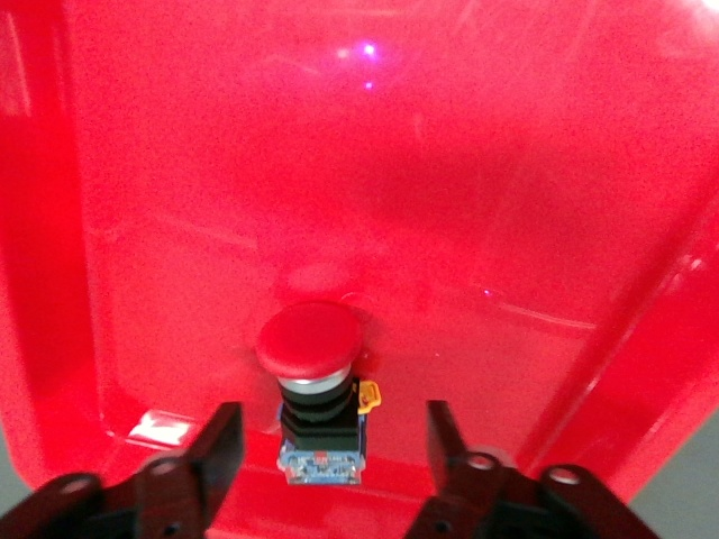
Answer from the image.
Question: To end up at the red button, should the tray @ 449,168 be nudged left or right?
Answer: left

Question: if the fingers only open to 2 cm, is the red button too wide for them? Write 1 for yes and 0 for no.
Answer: 1

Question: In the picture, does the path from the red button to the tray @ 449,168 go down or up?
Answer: up

